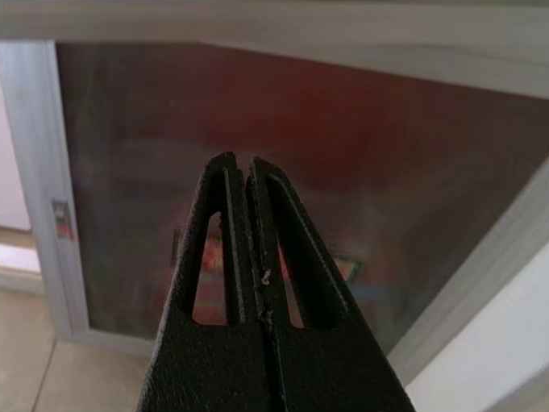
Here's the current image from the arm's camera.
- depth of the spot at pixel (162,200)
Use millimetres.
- 655 mm
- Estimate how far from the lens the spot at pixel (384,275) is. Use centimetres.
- 73 cm
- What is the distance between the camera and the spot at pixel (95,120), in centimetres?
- 56 cm
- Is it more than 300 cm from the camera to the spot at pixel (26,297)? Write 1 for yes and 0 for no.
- 0
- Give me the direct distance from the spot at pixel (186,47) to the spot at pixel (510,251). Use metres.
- 0.45 m
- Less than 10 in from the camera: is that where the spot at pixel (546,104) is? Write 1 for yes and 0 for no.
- 0
